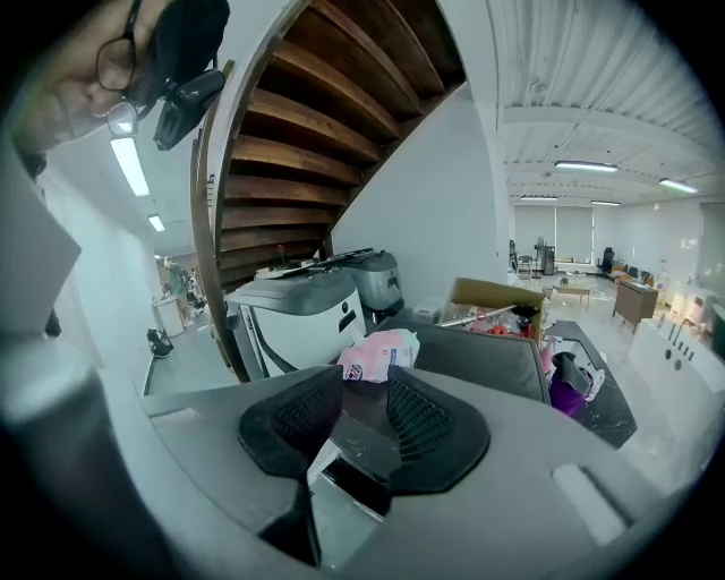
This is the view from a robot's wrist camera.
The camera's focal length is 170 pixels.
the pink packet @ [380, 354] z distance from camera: 0.373 meters
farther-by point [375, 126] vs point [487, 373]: 0.644 meters
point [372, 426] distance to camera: 0.293 meters
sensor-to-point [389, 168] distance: 1.370 meters
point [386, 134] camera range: 1.128 meters
